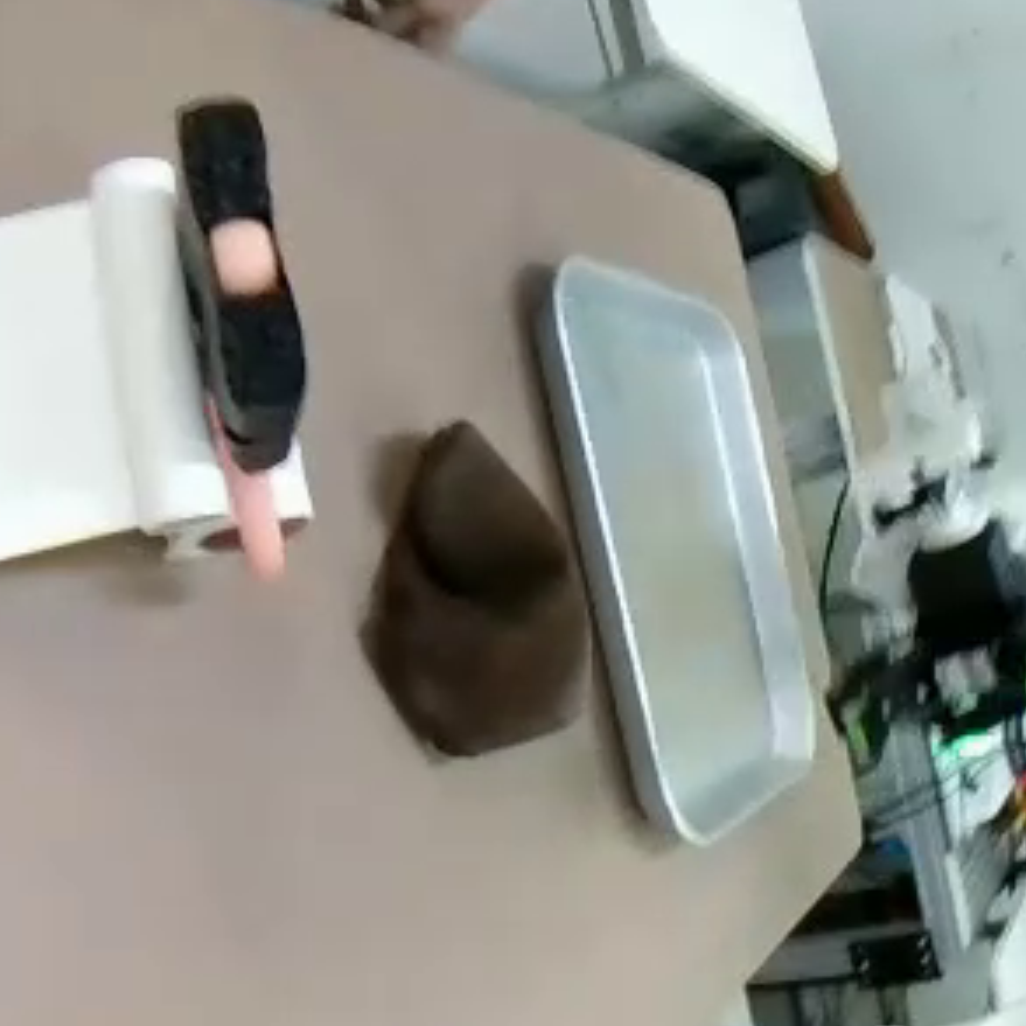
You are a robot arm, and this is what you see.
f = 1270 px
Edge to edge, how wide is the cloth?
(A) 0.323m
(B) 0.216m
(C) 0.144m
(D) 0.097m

(D) 0.097m

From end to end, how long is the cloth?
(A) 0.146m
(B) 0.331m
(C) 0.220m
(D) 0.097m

(A) 0.146m

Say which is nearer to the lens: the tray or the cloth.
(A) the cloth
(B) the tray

(A) the cloth

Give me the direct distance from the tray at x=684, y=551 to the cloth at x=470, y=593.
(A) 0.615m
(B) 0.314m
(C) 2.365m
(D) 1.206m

(B) 0.314m

